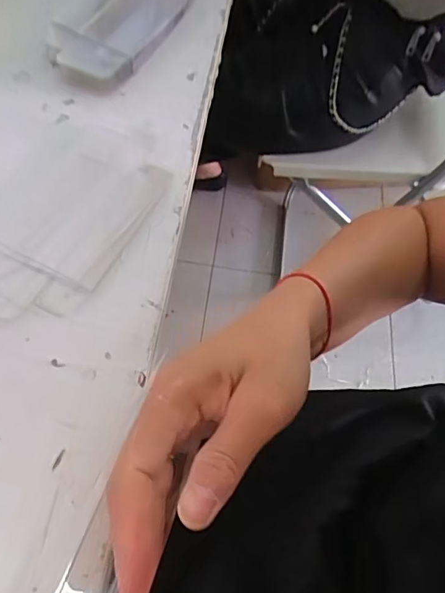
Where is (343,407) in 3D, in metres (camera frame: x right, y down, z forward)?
(0.121, 0.112, 0.497)

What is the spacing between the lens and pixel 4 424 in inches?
11.27

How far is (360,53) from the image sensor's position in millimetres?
768

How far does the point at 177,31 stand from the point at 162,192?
9.67 inches

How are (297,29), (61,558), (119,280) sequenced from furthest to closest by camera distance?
1. (297,29)
2. (119,280)
3. (61,558)

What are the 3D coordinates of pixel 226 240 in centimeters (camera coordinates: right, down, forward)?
(0.9, -15.4, 138.3)

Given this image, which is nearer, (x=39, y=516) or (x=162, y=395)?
(x=162, y=395)

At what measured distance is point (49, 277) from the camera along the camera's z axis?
0.342 metres

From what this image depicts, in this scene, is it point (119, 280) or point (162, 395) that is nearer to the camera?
point (162, 395)

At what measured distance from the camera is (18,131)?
1.394 ft

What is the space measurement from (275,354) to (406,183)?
2.603ft

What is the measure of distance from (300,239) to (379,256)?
1190 mm

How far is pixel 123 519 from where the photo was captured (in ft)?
0.634

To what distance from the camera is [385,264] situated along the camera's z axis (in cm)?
34.4

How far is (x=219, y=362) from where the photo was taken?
0.214 metres

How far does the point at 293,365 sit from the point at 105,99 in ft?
1.147

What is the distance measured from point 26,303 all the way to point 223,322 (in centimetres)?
89.3

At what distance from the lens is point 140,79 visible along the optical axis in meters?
0.488

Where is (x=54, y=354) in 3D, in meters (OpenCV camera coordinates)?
(-0.110, 0.038, 0.314)

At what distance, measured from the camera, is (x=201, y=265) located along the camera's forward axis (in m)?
1.324

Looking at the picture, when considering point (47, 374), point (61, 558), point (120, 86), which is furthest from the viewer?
point (120, 86)

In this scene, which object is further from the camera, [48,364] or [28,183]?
[28,183]

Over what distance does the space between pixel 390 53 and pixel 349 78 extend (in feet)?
0.215
